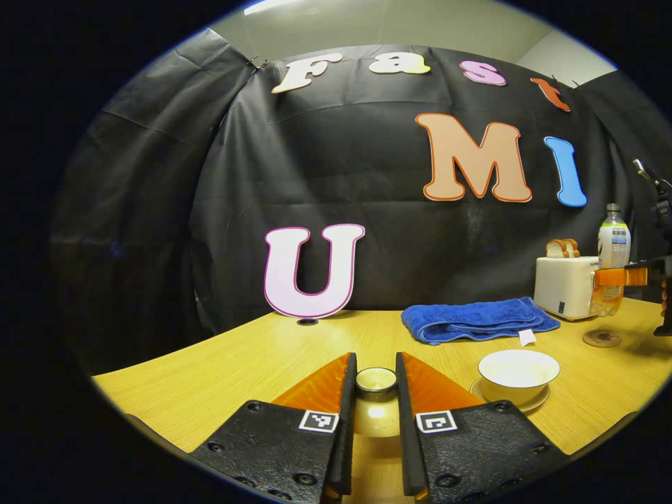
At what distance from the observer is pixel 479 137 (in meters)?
0.481

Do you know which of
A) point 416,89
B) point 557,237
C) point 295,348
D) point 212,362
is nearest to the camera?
point 212,362

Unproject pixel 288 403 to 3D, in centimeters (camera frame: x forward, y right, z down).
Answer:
(7.2, -2.4, 7.0)

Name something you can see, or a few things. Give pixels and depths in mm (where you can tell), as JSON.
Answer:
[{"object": "folded blue towel", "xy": [477, 318], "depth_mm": 381}, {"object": "white toaster", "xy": [564, 285], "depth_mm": 292}, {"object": "open white teacup", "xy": [519, 369]}, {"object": "teacup lid", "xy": [376, 416]}, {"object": "coaster", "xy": [601, 339]}, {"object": "bottle", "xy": [613, 245]}]

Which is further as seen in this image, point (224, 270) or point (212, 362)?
point (224, 270)

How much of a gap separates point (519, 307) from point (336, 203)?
0.576m

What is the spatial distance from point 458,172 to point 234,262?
2.300 feet

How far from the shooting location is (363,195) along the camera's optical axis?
593mm

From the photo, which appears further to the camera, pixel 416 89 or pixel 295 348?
pixel 416 89

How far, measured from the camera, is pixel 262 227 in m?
0.649

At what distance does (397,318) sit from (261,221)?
0.497m

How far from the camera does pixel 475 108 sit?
478 millimetres

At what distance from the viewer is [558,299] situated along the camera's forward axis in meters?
0.312

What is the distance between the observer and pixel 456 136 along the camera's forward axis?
1.632 ft

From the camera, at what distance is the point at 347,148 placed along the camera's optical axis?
59.3cm

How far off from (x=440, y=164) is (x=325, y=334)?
0.560 meters

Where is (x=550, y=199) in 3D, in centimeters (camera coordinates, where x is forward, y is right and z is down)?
(42.3, 62.8, -19.1)

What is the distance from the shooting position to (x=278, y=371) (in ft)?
0.888
